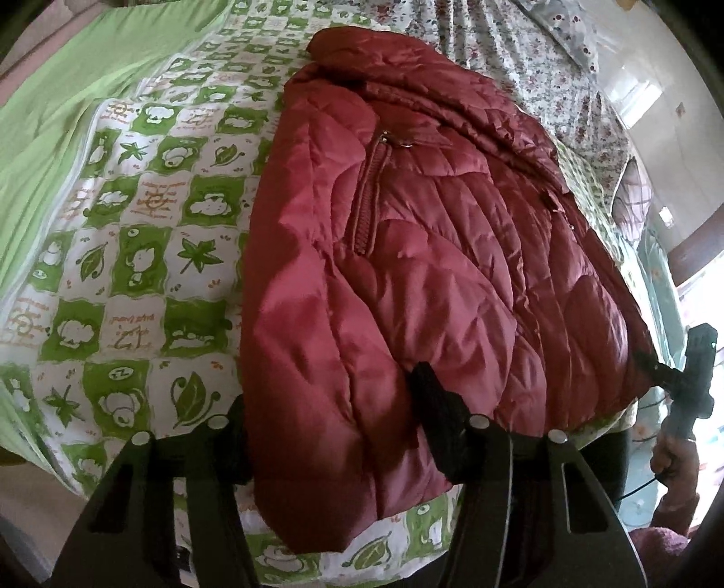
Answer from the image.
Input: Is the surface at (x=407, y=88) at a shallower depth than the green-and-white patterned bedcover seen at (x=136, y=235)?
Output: no
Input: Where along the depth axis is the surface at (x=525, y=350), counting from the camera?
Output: 0.182 meters
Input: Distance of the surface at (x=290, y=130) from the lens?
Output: 0.157 meters
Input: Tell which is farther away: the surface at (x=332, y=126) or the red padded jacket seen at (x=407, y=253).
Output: the surface at (x=332, y=126)
